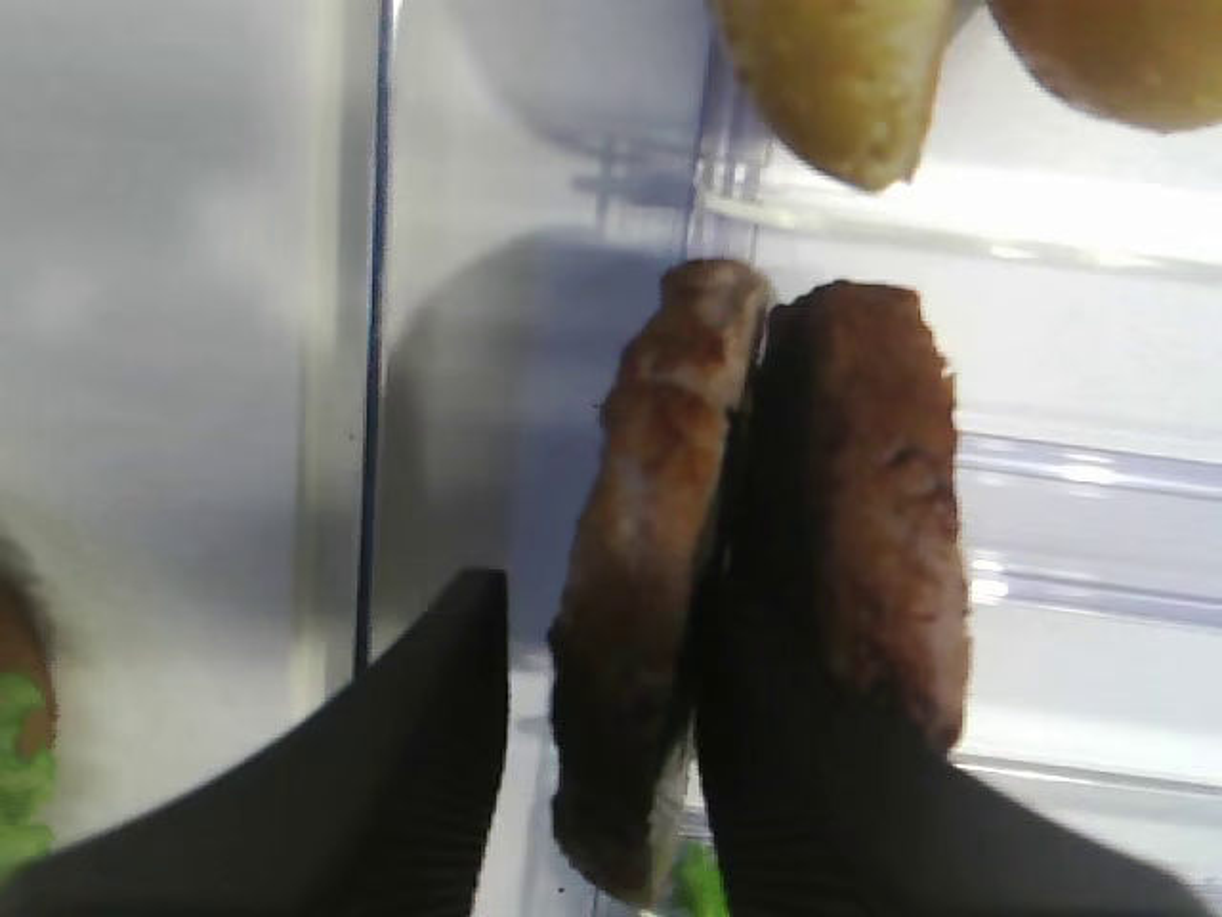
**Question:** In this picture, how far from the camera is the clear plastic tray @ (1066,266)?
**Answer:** Looks like 0.175 m.

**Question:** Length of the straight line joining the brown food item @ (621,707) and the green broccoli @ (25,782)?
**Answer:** It's about 0.158 m.

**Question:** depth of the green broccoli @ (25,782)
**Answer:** 0.194 m or so.

